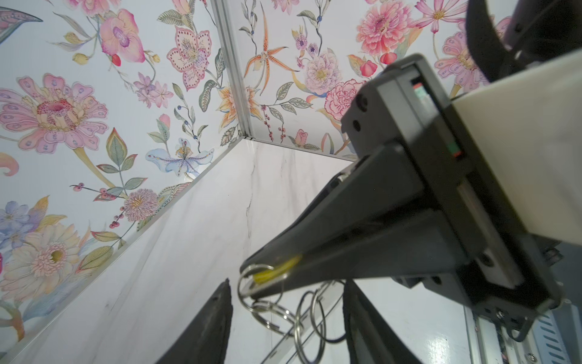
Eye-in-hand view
[request] Report the depth value at the yellow key tag at 263,278. A rough figure will do. Reply in plain English.
[reply] 3 inches from the camera.
[request] What margin of depth does point 458,328 have over point 418,64? A rough figure will do. Reply in plain English.
[reply] By about 10 inches.
[request] How far from the camera would you say point 230,278 is? A rough figure will do. Reply in plain English.
[reply] 17 inches, roughly.
[request] Camera distance of point 292,62? A rough figure will do. Reply in plain English.
[reply] That's 26 inches.
[request] Nearer to camera: point 154,96, or point 363,263? Reply in plain English.
[reply] Point 363,263 is the nearer one.
